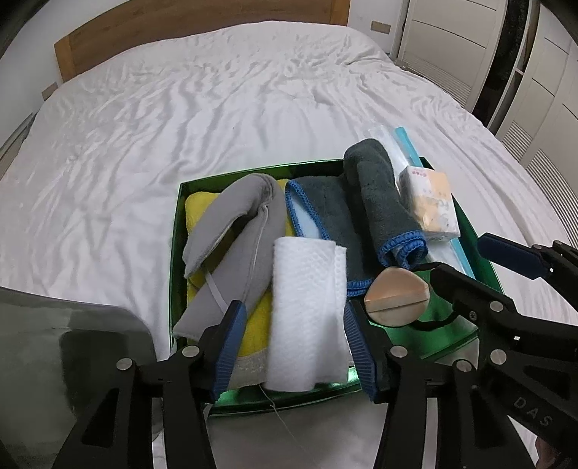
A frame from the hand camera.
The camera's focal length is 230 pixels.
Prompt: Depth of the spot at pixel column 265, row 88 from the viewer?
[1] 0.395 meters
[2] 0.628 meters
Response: [1] 0.395 meters

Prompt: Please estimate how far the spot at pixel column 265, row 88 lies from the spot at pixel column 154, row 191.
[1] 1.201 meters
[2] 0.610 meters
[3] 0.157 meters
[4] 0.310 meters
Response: [4] 0.310 meters

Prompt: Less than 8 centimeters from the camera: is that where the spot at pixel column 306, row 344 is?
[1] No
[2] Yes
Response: [1] No

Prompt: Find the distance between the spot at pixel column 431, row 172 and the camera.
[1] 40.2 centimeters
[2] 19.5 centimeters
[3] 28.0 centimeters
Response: [2] 19.5 centimeters

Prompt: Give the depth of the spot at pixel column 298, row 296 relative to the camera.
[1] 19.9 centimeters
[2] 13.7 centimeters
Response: [2] 13.7 centimeters

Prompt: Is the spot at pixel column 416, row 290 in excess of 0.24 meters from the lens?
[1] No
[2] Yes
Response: [1] No

